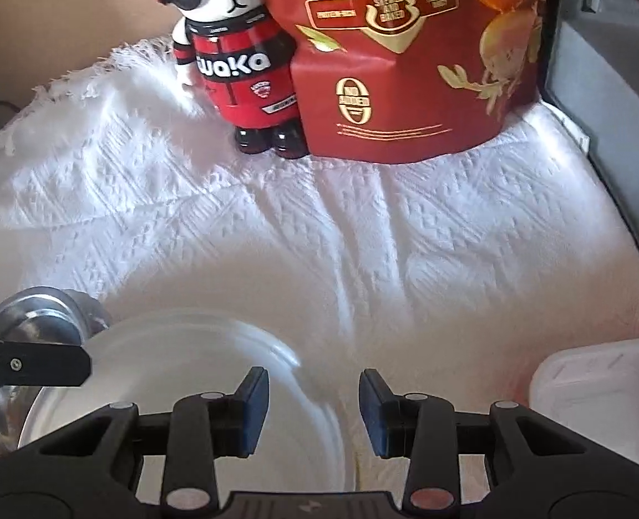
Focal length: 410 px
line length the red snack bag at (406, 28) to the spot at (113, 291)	0.32 meters
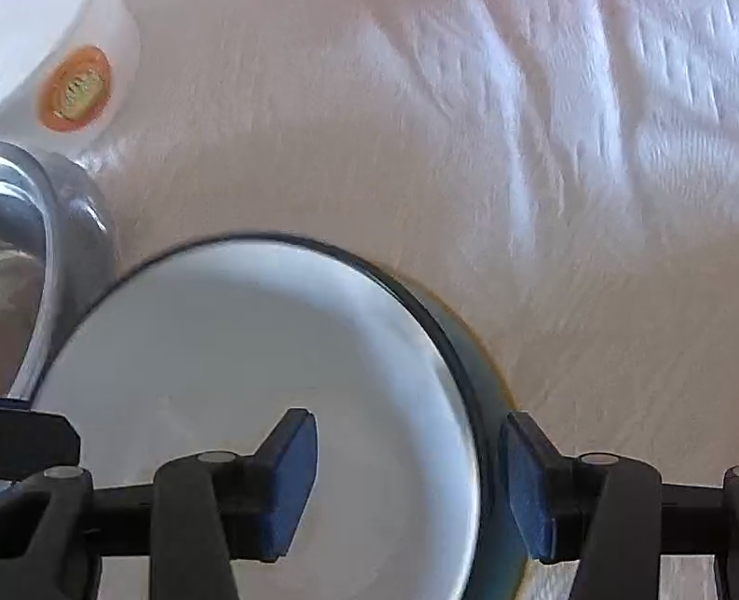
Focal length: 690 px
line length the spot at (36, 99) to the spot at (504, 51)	0.22 meters
